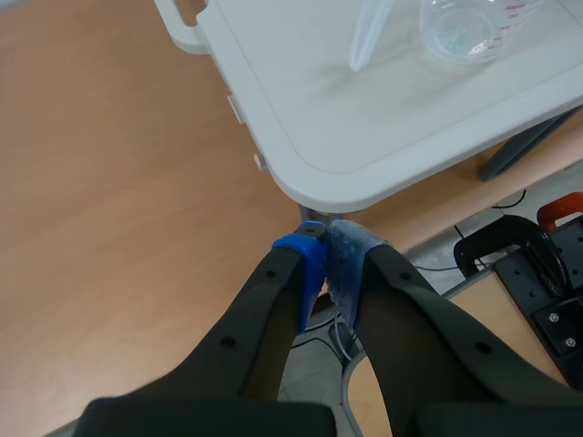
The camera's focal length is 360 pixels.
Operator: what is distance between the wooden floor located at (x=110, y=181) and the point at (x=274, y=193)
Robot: 24.4 cm
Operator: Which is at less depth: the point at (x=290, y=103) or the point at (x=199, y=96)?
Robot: the point at (x=290, y=103)
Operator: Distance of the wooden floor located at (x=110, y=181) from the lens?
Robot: 52.3 cm
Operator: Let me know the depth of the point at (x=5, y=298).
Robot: 48.8 cm
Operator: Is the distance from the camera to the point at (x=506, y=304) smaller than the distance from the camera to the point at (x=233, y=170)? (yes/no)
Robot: yes
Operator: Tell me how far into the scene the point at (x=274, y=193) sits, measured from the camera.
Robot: 50.3 cm
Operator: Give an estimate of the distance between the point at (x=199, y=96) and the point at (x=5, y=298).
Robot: 39.6 cm
